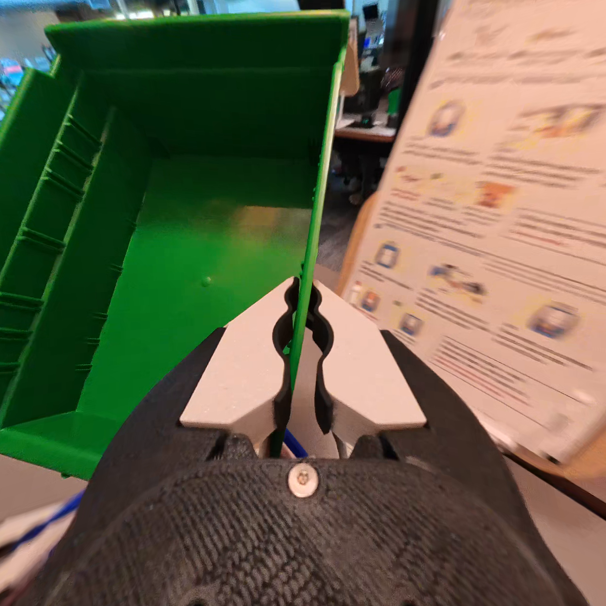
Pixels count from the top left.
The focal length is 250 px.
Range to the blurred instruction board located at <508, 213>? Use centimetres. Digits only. 24.7
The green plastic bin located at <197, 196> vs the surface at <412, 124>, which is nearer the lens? green plastic bin located at <197, 196>
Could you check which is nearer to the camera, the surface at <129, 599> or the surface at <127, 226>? surface at <129, 599>
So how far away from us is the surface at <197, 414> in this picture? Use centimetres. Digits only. 6.5
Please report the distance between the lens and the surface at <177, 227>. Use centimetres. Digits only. 24.2
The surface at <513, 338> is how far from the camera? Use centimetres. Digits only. 26.4
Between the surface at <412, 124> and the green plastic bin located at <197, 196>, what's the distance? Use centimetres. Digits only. 25.1
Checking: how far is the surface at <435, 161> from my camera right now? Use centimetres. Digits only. 27.9
